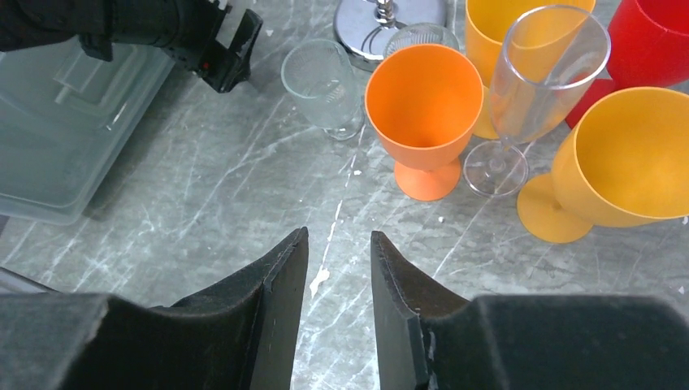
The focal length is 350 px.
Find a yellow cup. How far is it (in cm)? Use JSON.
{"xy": [616, 183], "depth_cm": 28.0}
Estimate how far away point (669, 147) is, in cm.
23.9
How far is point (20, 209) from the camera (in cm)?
37.5
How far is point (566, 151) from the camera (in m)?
0.232
